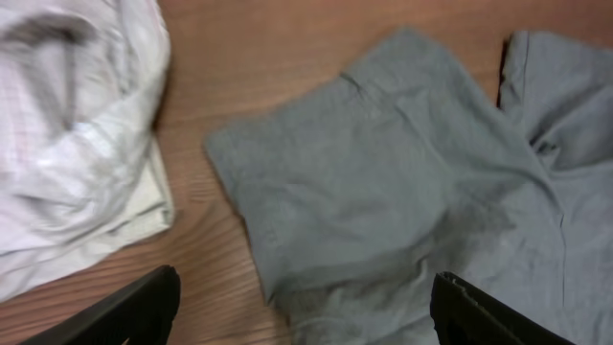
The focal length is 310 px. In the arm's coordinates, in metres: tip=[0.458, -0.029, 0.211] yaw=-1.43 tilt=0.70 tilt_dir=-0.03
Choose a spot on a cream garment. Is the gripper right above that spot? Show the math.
Cream garment: at (86, 202)
Going straight down, the gripper lands at: (274, 258)
Offset right in the picture ≈ -0.141 m
Offset up in the picture ≈ 0.040 m
Picture right, in the arm's axes = (cos(yaw), sin(yaw)) = (cos(-1.43), sin(-1.43)) = (0.140, -0.990)
Picture up, in the arm's axes = (-sin(yaw), cos(yaw)) = (0.990, 0.140)
Move = offset right × picture right + offset up × picture up = -0.141 × (0.140, -0.990) + 0.040 × (0.990, 0.140) = (0.020, 0.145) m
Goal = tip + move = (0.458, -0.029) + (0.020, 0.145) = (0.478, 0.116) m
Distance to move = √(0.020² + 0.145²) = 0.146 m
Lined up (within 0.02 m)? 0.146 ≥ 0.02, so no
